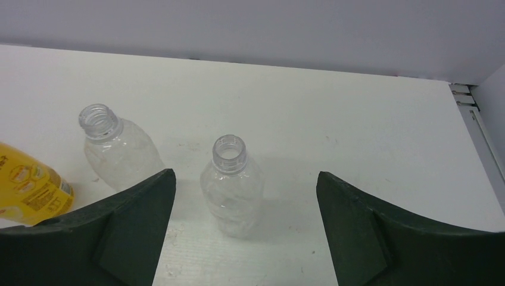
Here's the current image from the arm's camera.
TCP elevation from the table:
9.9 inches.
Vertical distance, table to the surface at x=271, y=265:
0.0 inches.
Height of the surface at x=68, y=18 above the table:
2.9 inches.
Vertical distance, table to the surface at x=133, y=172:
5.6 inches.
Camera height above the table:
15.3 inches.
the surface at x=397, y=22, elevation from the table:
4.6 inches.
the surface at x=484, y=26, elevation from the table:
4.9 inches.
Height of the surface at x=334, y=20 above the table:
4.4 inches.
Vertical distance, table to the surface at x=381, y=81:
0.0 inches.
